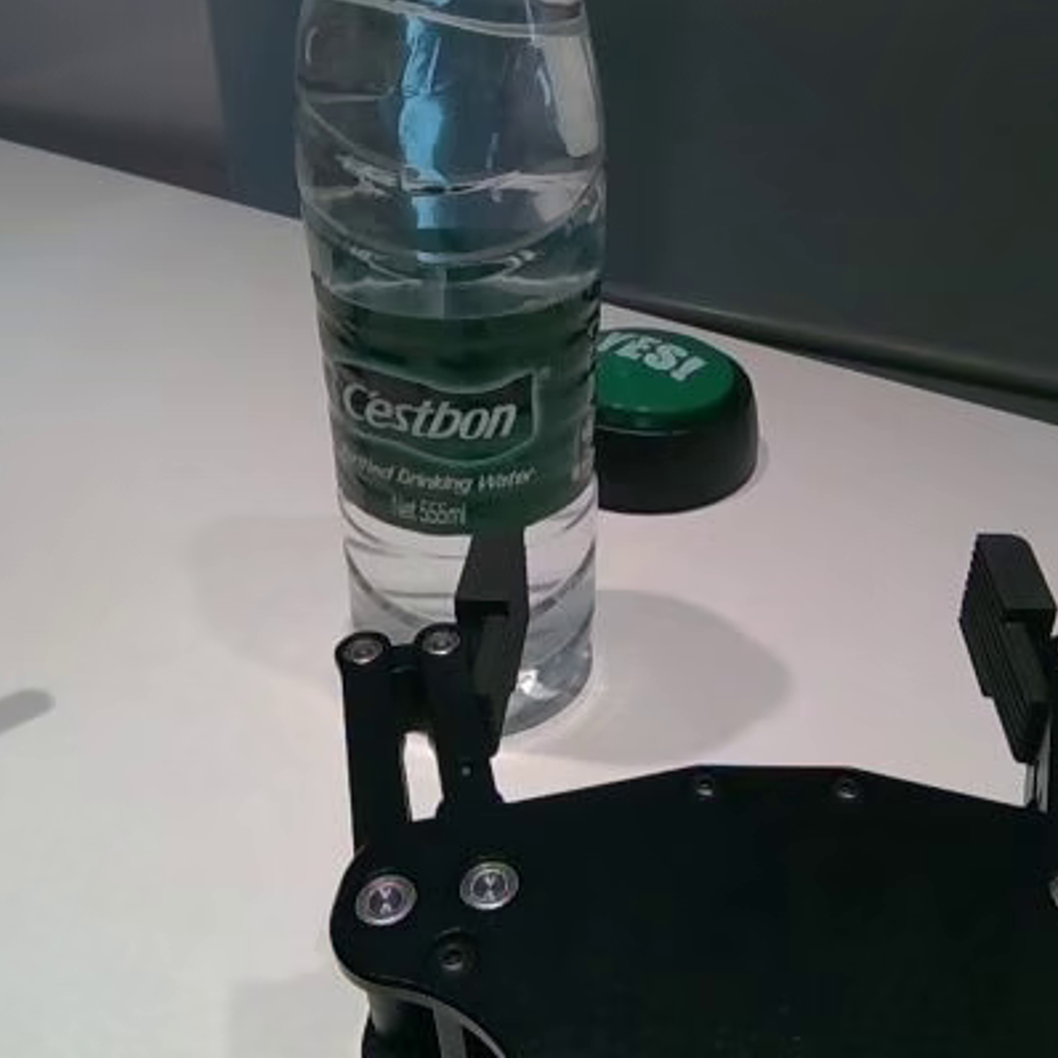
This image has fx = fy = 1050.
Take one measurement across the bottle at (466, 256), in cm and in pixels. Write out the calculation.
Actual span ≈ 5.3 cm
Edges: (312, 256), (599, 256)
Span in the image = 599 - 312 = 287 px
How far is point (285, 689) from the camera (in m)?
0.269
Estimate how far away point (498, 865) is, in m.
0.103
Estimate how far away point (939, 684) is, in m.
0.287
